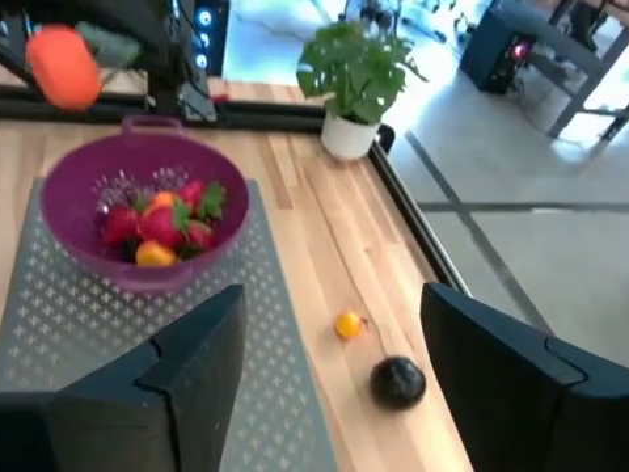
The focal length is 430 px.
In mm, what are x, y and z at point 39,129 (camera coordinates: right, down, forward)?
(-421, -164, 637)

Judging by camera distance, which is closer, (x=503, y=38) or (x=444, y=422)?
(x=444, y=422)

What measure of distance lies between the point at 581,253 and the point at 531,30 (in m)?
1.802

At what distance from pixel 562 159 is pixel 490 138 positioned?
517 millimetres

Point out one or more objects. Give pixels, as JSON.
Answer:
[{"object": "fruit", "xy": [63, 66]}]

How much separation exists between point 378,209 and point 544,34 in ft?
10.415

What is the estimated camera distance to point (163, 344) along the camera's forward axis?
0.073 metres

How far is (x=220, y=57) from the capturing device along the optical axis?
2.395 metres

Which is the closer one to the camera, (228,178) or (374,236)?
(228,178)

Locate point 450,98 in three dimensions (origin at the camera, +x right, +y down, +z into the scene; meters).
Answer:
(0.998, -1.010, 3.166)

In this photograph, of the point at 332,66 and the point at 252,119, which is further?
the point at 252,119

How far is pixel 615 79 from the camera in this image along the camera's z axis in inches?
127.87

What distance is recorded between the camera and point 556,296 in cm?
198.2

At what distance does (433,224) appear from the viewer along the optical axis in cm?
211.7

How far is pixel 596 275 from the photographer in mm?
2161

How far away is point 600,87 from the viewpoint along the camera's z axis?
3.145m

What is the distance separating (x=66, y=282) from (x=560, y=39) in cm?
357.0

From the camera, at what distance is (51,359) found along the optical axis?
0.290 m
